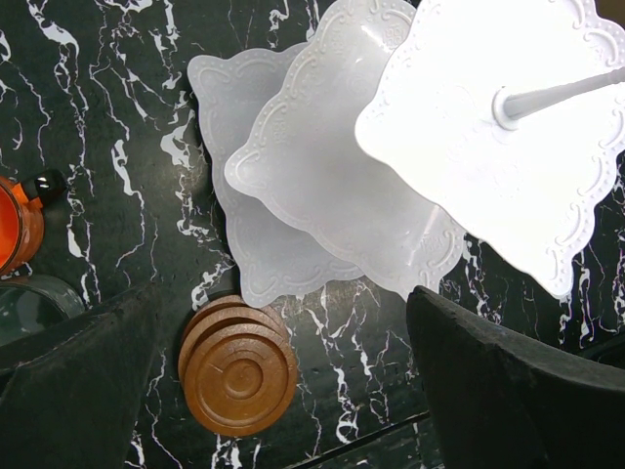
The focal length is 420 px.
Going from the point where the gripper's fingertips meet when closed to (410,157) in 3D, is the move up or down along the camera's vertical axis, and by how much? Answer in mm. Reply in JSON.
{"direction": "up", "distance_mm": 53}

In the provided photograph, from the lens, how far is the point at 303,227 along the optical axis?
302mm

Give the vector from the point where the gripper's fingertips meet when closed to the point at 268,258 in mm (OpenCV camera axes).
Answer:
(-34, 5, 274)

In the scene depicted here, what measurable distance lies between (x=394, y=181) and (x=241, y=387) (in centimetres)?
23.8

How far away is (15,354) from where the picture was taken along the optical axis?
80mm

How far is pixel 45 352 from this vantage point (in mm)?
80

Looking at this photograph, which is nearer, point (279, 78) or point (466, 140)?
point (466, 140)

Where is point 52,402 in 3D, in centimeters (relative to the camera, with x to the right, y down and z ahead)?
(-5.1, 3.3, 7.8)

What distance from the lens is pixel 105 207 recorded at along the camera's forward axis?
0.382 metres

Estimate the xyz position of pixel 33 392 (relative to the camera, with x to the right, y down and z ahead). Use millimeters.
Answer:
(-50, 28, 73)

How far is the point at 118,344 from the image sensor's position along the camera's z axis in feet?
0.359

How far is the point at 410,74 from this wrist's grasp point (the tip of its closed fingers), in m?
0.114

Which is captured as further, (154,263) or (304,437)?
(304,437)

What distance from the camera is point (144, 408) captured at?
15.67 inches

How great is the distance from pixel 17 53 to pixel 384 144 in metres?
0.356

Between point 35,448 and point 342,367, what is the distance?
1.387 feet

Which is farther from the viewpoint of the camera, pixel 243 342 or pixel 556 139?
pixel 243 342

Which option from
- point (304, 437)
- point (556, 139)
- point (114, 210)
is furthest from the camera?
point (304, 437)

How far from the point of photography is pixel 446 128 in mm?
203

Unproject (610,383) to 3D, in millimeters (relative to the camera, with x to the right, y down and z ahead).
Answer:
(44, 22, 63)

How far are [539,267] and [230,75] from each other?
0.321m

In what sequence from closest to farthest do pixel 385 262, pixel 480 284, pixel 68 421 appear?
pixel 68 421, pixel 385 262, pixel 480 284

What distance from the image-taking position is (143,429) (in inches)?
15.67

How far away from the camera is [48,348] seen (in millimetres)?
83

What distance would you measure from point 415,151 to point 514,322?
45.3 cm

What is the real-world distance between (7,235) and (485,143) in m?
0.374

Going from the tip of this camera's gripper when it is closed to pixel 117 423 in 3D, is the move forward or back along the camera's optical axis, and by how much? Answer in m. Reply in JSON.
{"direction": "back", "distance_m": 0.040}
